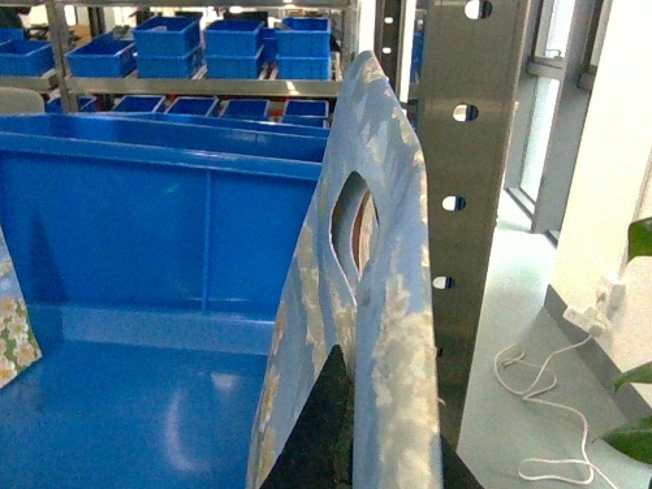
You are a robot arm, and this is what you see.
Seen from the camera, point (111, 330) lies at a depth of 0.469 m.
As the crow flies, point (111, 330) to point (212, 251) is 0.119 m.
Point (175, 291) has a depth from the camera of 0.480 m.
